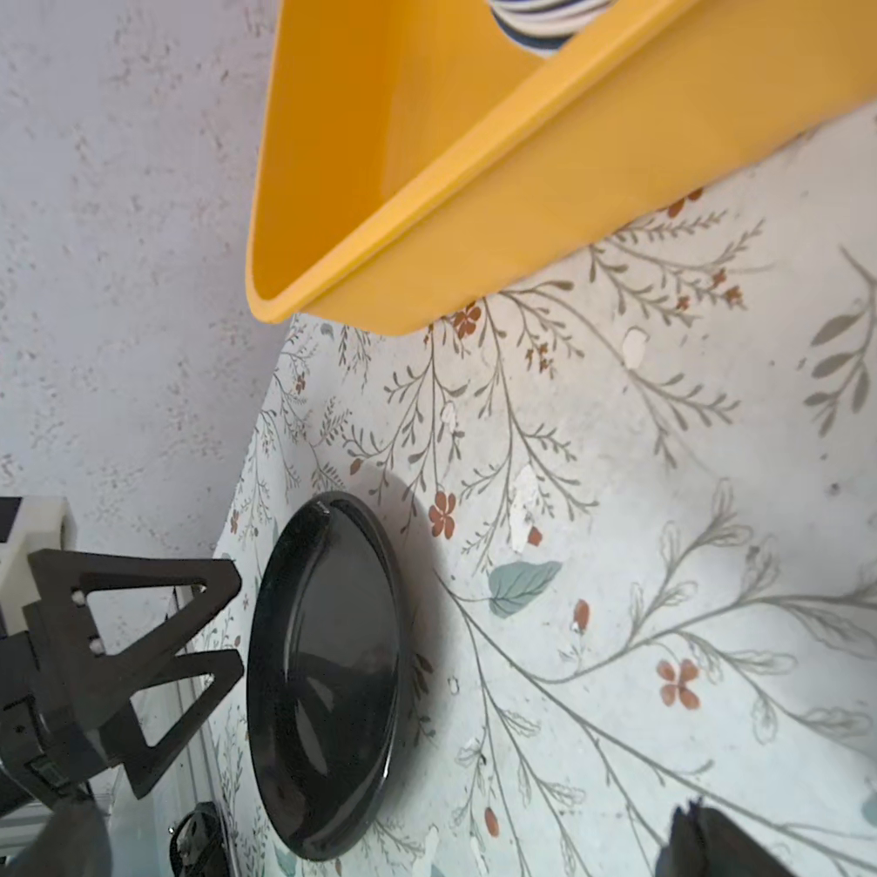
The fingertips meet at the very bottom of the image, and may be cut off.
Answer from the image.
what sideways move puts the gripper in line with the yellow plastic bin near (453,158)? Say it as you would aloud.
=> Fourteen millimetres to the right.
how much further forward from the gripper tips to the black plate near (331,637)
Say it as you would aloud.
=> One hundred sixty-two millimetres.
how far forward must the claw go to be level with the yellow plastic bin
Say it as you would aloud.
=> Ninety millimetres.
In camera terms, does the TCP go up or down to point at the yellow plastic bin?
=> Up.
